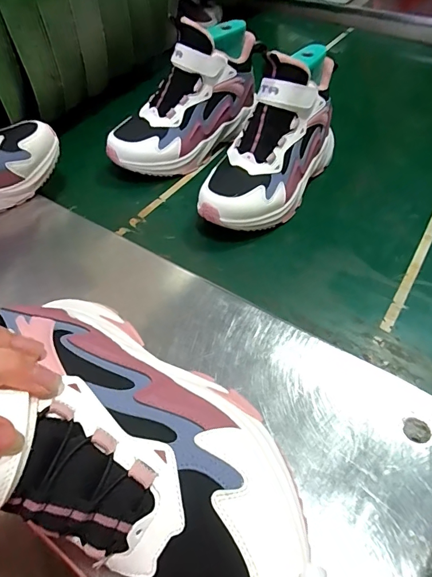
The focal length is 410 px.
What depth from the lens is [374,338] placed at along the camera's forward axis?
1.271 feet

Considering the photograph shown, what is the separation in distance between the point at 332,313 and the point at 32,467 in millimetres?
305

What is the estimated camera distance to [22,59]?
1.727 ft

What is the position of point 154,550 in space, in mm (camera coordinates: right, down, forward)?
(-29, 124, 194)

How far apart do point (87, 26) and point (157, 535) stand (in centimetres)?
63.8

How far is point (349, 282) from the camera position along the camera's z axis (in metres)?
0.43

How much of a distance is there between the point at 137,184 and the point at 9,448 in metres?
0.44

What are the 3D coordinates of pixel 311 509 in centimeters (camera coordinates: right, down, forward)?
(6.3, 14.4, 26.7)

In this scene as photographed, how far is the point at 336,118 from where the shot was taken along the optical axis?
3.390 feet

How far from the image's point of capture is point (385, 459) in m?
0.28

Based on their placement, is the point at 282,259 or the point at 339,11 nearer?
the point at 282,259

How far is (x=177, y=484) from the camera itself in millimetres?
199

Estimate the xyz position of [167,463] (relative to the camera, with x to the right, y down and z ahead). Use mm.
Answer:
(-24, 86, 202)

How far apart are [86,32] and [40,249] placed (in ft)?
1.10

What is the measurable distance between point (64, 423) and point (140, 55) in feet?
2.35

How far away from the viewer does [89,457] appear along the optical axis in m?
0.20

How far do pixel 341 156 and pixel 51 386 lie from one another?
104.3 centimetres

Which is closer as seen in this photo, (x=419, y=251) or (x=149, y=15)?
(x=419, y=251)

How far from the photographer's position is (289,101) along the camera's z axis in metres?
0.46

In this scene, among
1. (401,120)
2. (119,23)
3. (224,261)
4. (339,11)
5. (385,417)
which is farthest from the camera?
(401,120)

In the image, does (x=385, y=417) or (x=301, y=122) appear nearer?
(x=385, y=417)

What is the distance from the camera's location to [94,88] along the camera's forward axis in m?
0.64

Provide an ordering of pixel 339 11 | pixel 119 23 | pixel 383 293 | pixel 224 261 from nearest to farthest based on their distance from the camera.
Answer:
pixel 383 293 < pixel 224 261 < pixel 119 23 < pixel 339 11
